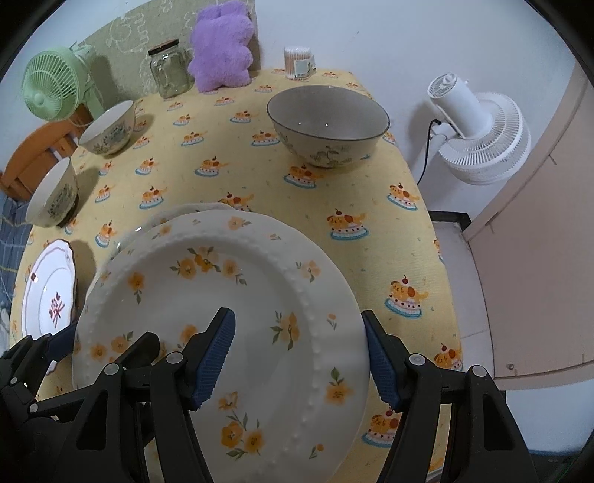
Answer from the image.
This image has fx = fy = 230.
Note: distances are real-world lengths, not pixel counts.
The straight-line distance between the spot at pixel (208,77) and the spot at pixel (263,162) is 288 mm.
From the viewpoint of this photo, the spot at pixel (263,162) is 254 mm away.
Relative to the camera, the spot at pixel (129,355) sits at a depth of 95 mm.
Looking at the spot at pixel (208,77) and the spot at pixel (292,380), the camera sits closer to the spot at pixel (292,380).
In this image, the spot at pixel (239,120) is behind the spot at pixel (275,364) by roughly 178 mm.
The spot at pixel (150,300) has a depth from the camera of 144 mm.
